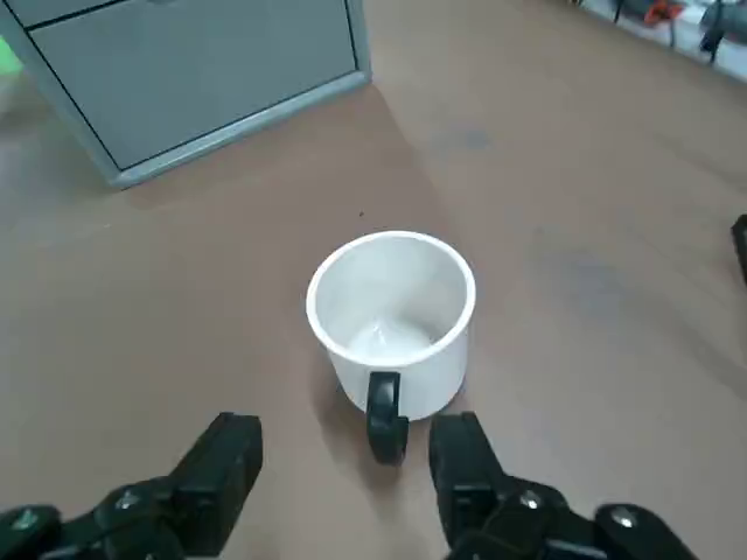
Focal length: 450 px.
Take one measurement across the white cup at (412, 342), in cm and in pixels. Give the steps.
Physical size: about 11.7 cm
Edges: (361, 237), (444, 407)
Size in pixels = sqrt((444 - 361)^2 + (407 - 237)^2) = 189 px
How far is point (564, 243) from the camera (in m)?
0.372
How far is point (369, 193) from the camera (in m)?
0.447
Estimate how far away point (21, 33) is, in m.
0.389
